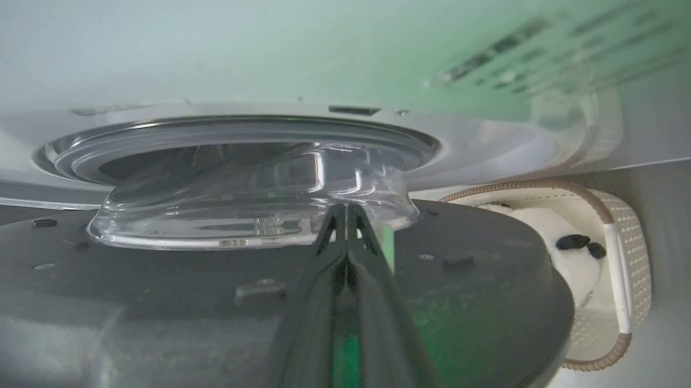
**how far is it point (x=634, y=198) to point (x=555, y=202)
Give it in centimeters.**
Approximately 10.1cm.

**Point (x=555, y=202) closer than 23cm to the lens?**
No.

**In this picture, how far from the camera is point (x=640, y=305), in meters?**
Approximately 0.287m.

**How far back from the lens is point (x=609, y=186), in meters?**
Approximately 0.402m.

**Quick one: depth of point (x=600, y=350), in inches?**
Approximately 12.9in.

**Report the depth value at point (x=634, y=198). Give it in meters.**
Approximately 0.382m.

